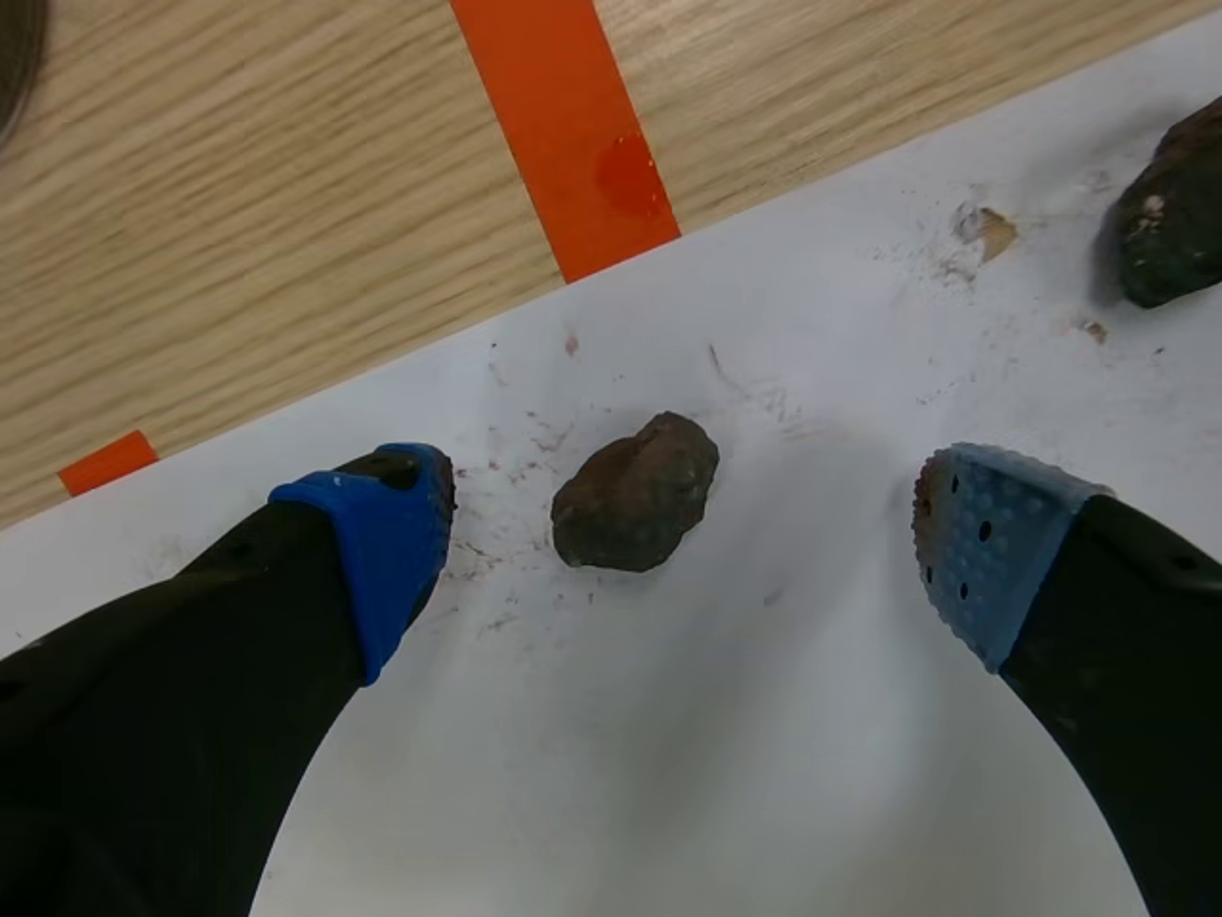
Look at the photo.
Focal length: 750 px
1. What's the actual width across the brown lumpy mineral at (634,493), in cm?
1.9 centimeters
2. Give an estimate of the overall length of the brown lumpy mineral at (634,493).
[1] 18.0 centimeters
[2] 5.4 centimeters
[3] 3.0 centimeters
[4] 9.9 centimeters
[3]
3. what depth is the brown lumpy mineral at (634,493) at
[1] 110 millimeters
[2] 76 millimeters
[1]
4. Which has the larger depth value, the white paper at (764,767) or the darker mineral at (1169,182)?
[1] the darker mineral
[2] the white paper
[2]
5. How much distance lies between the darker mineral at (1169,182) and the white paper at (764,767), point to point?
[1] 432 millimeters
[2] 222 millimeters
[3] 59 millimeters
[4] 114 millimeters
[4]
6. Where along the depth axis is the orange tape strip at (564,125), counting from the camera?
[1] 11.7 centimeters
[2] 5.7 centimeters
[1]
